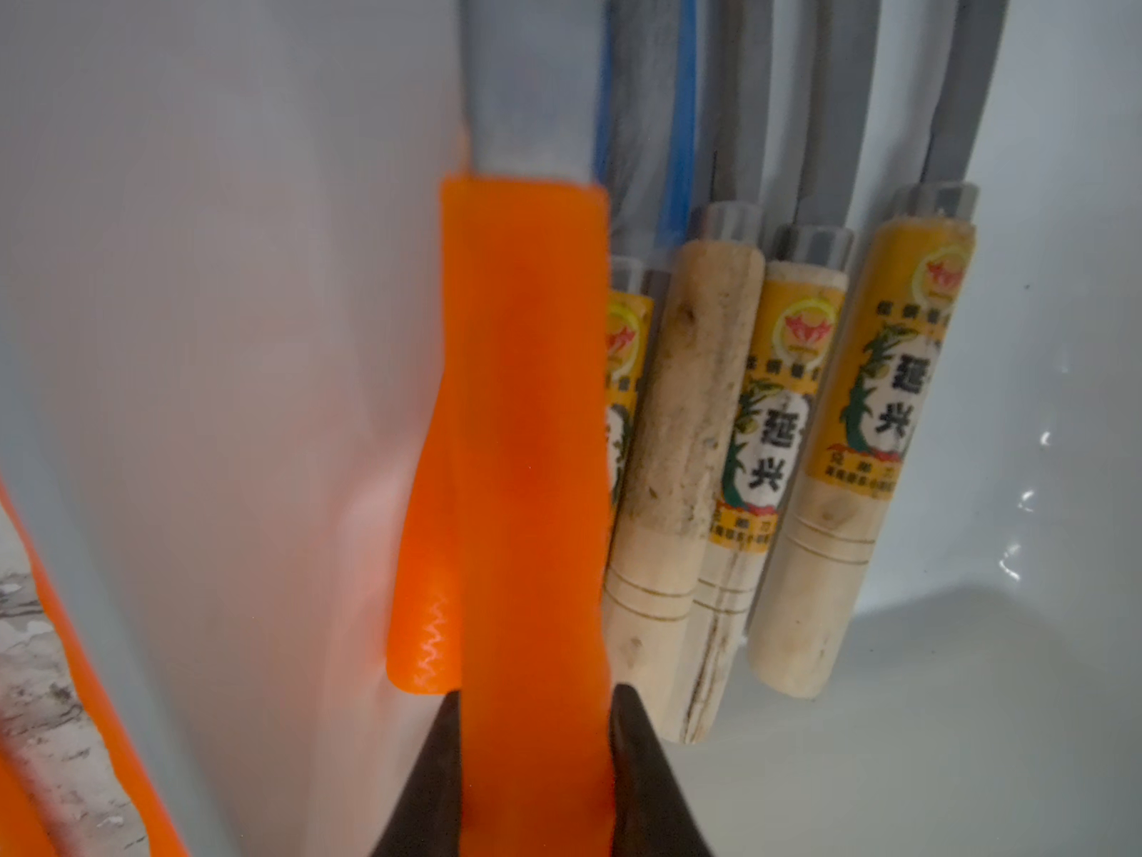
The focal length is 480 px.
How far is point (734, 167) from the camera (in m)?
0.11
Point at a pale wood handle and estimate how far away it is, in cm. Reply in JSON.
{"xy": [696, 370], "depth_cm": 11.1}
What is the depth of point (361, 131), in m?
0.11
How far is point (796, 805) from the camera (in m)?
0.15
